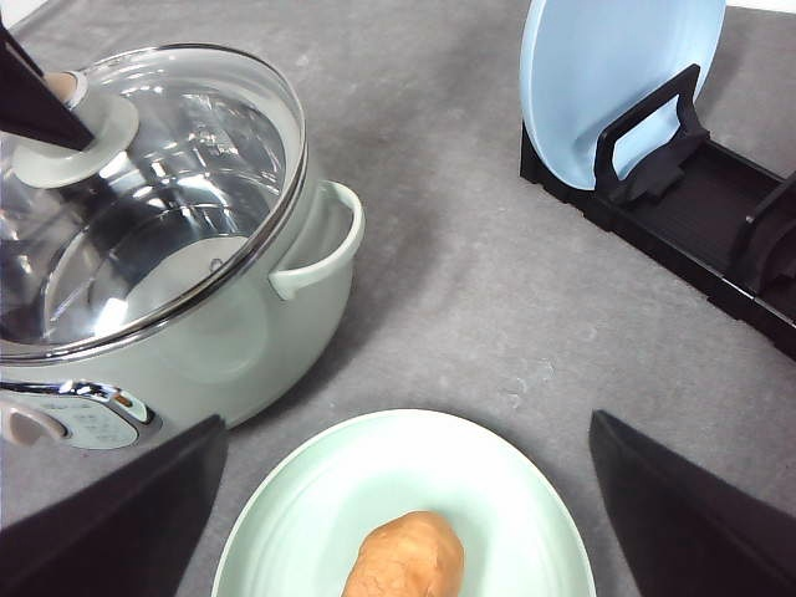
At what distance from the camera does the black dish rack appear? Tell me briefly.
It's 0.422 m away.
